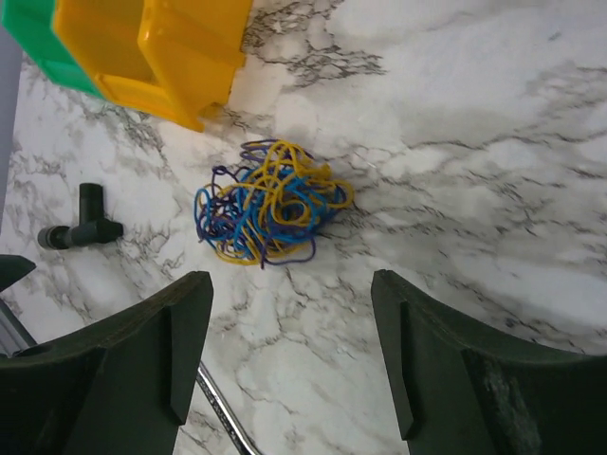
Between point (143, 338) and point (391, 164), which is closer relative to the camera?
point (143, 338)

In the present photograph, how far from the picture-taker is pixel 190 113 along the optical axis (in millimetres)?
248

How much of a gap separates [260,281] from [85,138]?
28.9cm

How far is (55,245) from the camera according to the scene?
390 millimetres

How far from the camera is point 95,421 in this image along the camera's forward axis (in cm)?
6.8

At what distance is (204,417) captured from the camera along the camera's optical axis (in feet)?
0.96

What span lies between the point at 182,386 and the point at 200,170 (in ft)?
0.70

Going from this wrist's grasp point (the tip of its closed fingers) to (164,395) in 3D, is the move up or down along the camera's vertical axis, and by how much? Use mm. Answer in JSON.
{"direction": "down", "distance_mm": 24}

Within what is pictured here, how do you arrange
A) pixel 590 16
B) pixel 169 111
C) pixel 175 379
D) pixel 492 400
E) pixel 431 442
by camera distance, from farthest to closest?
pixel 169 111 > pixel 590 16 > pixel 175 379 > pixel 431 442 > pixel 492 400

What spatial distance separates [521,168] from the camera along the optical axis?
0.17 metres

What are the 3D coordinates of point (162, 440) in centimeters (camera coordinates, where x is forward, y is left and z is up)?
(9.7, 3.8, -5.5)

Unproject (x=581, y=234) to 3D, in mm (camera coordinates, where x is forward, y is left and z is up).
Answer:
(157, -118, -2)

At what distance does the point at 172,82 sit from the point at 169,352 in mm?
185

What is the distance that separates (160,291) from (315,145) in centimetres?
14.7

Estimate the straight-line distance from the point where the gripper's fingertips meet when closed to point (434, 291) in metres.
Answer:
0.09

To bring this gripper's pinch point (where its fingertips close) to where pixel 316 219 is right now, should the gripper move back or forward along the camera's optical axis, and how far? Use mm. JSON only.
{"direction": "forward", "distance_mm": 58}

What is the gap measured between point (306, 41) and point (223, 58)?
2.35 inches

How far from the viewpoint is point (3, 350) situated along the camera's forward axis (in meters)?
0.55

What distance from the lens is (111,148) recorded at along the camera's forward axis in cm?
37.4

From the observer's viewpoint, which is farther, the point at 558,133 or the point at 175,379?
the point at 558,133

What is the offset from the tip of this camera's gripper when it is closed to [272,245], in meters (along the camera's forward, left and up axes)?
(0.065, 0.013, 0.010)

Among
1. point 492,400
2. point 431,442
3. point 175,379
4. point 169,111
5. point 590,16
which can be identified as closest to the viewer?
point 492,400

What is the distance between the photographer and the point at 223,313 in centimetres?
28.0

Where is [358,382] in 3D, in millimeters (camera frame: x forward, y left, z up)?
(216, -31, -89)

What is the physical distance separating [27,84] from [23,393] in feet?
1.98

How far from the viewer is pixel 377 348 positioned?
8.26 inches
